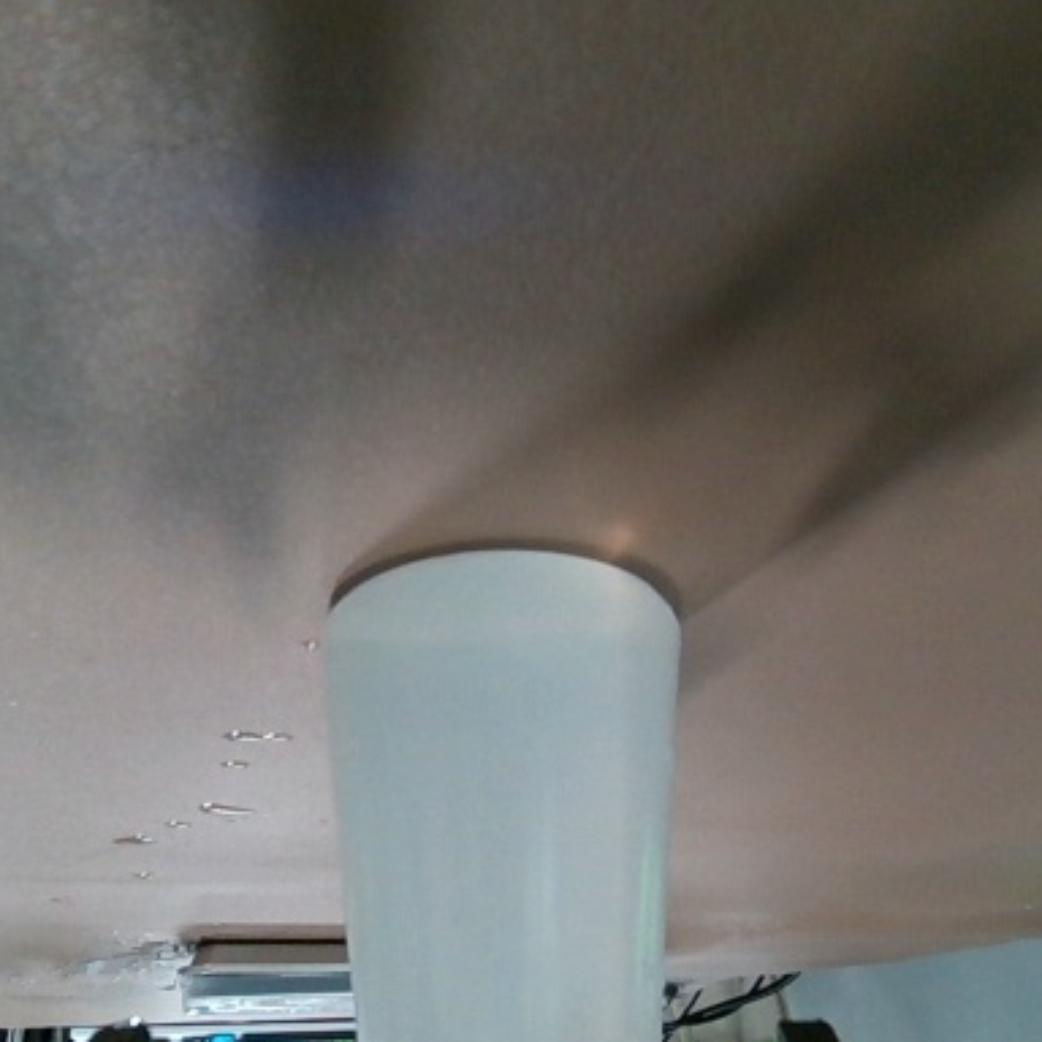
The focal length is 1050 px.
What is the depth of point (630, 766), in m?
0.186
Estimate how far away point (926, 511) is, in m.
0.175
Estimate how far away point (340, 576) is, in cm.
19.1
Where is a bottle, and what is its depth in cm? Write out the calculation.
Pixel: (506, 918)
Opposite edges: (348, 923), (663, 923)
Span in the image = 663 − 348 = 315 px
True span ≈ 5.6 cm
Depth = focal length × true span / span in the image = 1050 × 5.6 / 315 = 18.7 cm
